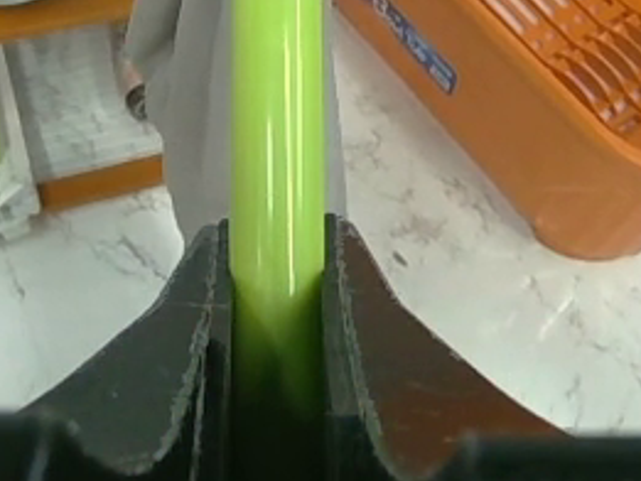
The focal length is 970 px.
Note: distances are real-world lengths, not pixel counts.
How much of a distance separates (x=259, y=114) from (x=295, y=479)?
0.043 meters

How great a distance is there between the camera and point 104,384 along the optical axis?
0.287 feet

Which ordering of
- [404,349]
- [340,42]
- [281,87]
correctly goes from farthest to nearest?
[340,42] → [281,87] → [404,349]

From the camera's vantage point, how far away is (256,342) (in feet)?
0.376

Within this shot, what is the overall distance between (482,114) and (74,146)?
0.280 metres

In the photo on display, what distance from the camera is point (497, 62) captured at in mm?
564

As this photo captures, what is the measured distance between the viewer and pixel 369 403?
0.083 meters

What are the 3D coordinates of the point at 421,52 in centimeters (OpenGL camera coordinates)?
(6.7, 12.7, -64.1)

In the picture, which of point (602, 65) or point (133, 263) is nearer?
point (133, 263)

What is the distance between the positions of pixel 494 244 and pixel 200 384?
1.961 ft

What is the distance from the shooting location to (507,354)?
63.9 centimetres

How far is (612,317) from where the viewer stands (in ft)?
2.157

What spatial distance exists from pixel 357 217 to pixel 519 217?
115 mm

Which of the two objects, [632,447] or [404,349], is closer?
[632,447]

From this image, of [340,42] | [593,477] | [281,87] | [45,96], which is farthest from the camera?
[340,42]

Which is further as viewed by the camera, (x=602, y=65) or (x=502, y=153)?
(x=602, y=65)

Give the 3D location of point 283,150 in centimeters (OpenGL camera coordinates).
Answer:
(-0.5, 1.1, -11.6)

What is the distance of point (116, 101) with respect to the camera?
2.238 ft

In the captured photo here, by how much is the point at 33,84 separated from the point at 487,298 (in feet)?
1.160

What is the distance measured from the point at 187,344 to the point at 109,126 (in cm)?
59.9

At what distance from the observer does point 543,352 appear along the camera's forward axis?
0.642m

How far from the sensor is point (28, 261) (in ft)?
2.071

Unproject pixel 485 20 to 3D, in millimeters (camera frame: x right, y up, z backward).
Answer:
(93, 126, -541)
